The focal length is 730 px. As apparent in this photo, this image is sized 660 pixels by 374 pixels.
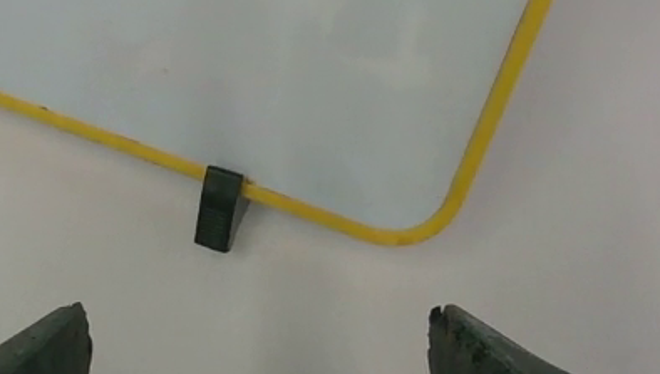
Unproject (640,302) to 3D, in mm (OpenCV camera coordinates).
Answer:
(118, 45, 285)

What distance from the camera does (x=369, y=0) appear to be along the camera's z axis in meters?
0.219

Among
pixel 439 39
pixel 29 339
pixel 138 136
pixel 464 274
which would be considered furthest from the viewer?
pixel 464 274

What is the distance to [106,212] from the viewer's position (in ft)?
0.907

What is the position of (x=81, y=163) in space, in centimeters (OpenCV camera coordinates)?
(-10.0, -0.9, 28.4)

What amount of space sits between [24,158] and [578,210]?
224 millimetres

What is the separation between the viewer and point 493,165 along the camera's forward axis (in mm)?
305

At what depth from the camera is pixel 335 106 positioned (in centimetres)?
23.5

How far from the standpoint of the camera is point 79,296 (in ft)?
0.856

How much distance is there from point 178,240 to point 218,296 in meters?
0.027

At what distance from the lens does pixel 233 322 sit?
263 millimetres

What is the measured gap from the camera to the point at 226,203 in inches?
9.95

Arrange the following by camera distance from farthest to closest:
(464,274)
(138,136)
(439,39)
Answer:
(464,274) → (138,136) → (439,39)

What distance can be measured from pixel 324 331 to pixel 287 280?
0.078 ft

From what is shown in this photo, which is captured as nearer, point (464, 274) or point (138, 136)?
point (138, 136)

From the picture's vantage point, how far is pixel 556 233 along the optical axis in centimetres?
29.4

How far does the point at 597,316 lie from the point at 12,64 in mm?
236

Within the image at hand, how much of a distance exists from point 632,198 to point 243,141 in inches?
6.43

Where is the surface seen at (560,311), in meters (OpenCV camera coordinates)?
(0.087, 0.047, 0.280)

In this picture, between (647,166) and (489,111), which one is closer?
(489,111)

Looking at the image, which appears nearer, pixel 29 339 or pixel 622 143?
pixel 29 339

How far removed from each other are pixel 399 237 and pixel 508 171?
0.248 ft

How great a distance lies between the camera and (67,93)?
0.838ft
